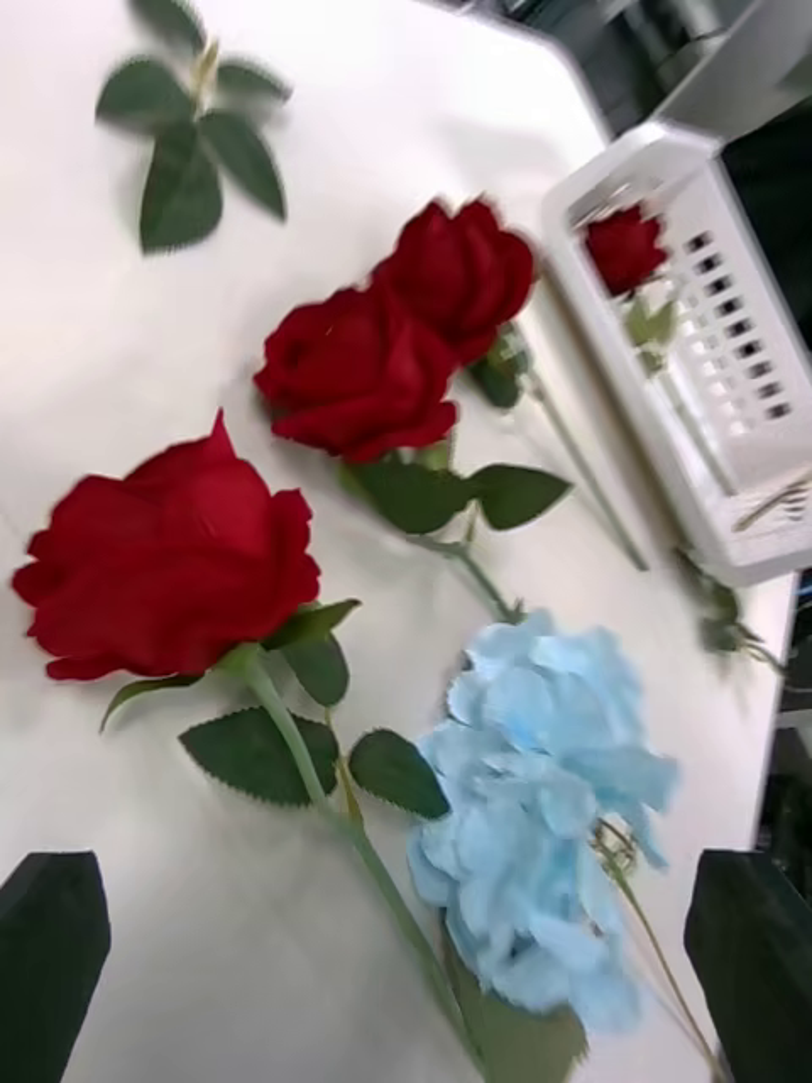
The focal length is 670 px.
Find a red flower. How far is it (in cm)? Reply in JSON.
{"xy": [185, 559], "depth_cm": 16.9}
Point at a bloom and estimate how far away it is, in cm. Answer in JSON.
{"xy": [466, 276], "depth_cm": 34.8}
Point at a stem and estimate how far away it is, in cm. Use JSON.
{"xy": [246, 664], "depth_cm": 19.7}
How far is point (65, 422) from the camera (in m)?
0.230
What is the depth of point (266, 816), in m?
0.238
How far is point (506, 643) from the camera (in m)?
0.318
